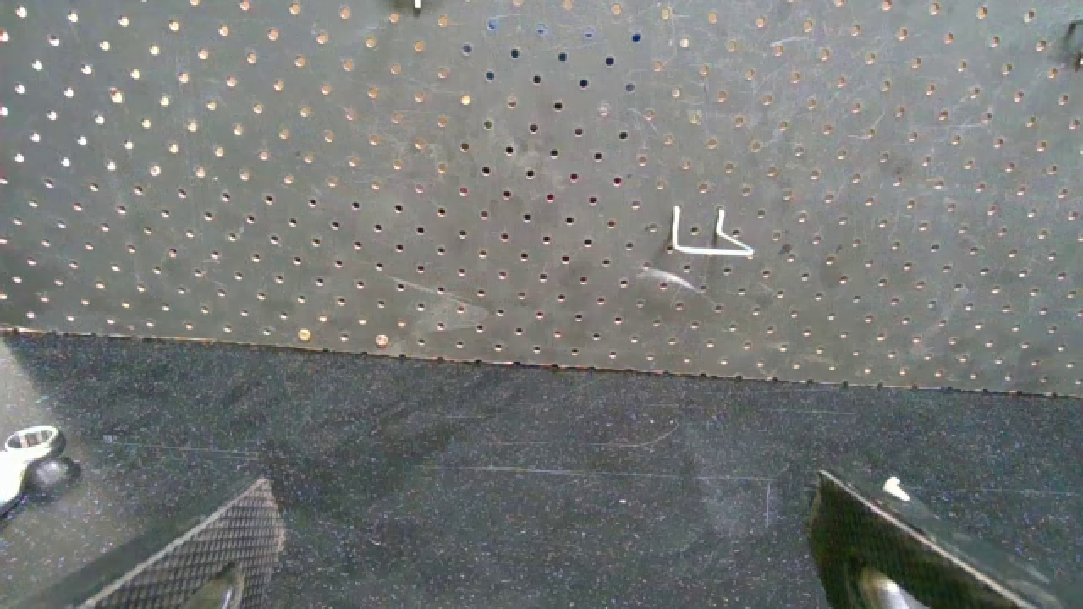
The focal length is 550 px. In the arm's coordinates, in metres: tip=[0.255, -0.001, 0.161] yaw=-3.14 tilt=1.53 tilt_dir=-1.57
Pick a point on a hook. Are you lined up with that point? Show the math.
Hook: pixel (706, 251)
Going straight down, the gripper lands: below the image
Gap right in the image ≈ 0.098 m
Gap up in the image ≈ 0.255 m
Image right, in the arm's axes = (cos(yaw), sin(yaw)) = (cos(-3.14), sin(-3.14)) = (-1.000, -0.002)
Image up, in the arm's axes = (-sin(yaw), cos(yaw)) = (0.002, -1.000)
Move = gap right · image right + gap up · image up = 0.098 · (-1.000, -0.002) + 0.255 · (0.002, -1.000) = (-0.097, -0.255) m
Target = tip + move = (0.255, -0.001) + (-0.097, -0.255) = (0.158, -0.256) m
Length of the move = √((-0.097)² + (-0.255)²) = 0.273 m
Lined up (within 0.02 m)? 0.273 ≥ 0.02, so no
